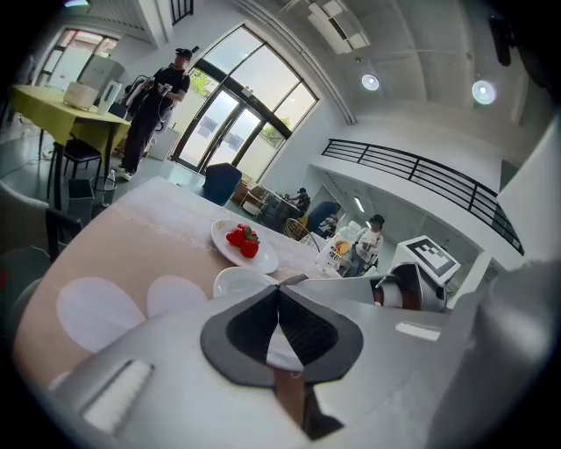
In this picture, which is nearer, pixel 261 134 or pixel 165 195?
pixel 165 195

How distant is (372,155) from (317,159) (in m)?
1.85

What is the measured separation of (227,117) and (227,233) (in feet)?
13.27

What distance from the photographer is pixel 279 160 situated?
3.91 metres

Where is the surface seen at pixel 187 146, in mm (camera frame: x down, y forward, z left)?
(-1972, 2730, 2414)

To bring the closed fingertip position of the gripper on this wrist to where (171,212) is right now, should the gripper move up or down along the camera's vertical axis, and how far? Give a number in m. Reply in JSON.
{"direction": "up", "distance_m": 0.070}

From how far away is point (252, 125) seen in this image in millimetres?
3281

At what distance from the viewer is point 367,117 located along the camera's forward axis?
3398 millimetres

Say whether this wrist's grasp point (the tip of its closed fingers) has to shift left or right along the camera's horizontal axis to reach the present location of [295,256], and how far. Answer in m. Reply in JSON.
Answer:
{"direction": "right", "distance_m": 0.038}

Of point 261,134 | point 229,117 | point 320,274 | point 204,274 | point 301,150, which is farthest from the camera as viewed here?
point 301,150

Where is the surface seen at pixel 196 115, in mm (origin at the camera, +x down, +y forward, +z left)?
(-2654, 2423, 2076)

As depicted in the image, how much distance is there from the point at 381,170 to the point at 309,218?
2.27 metres

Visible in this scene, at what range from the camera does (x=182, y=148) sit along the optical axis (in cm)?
266.9

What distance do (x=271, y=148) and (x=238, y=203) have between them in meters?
2.12

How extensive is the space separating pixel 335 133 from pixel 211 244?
563.3 cm

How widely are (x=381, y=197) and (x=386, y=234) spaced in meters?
2.36

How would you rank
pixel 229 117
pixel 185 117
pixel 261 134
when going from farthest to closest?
pixel 261 134, pixel 229 117, pixel 185 117

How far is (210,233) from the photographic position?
22.1 cm

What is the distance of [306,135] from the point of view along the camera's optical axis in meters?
3.85

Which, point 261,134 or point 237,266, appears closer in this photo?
point 237,266

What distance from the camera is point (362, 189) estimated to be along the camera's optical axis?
12.402ft

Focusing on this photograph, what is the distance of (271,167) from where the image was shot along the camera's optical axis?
12.833 ft

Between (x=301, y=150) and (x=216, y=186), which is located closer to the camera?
(x=216, y=186)

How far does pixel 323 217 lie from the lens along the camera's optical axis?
3056 millimetres

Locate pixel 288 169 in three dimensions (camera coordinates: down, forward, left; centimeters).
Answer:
(-172.4, 416.7, -27.0)

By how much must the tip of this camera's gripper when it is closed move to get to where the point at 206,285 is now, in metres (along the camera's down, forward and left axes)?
(0.019, 0.022, 0.093)

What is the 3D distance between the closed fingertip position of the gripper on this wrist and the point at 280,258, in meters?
0.21
